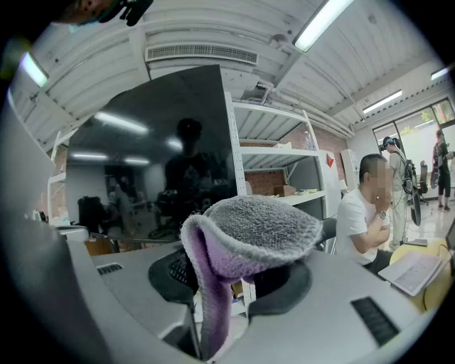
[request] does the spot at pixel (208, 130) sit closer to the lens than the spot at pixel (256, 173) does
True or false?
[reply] true
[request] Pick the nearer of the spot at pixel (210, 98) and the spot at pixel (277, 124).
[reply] the spot at pixel (210, 98)
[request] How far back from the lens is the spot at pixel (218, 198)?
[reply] about 31 cm
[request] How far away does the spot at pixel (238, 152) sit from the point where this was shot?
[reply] about 71 cm
